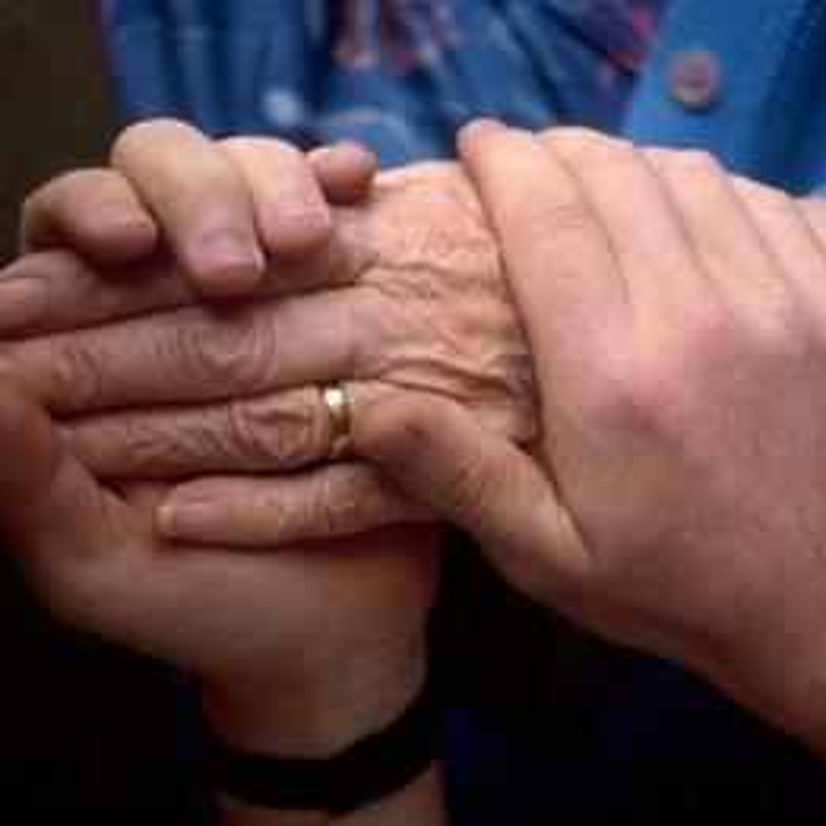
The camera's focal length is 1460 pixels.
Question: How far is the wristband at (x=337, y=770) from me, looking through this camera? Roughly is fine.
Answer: 36 centimeters

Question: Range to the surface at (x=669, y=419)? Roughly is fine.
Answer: 30 centimeters

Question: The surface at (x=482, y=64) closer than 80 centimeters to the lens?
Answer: yes

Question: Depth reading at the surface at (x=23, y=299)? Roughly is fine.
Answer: 29 centimeters

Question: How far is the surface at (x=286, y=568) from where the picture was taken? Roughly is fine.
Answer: 32 centimeters

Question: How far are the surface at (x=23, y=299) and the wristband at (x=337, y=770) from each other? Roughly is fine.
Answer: 14 centimeters

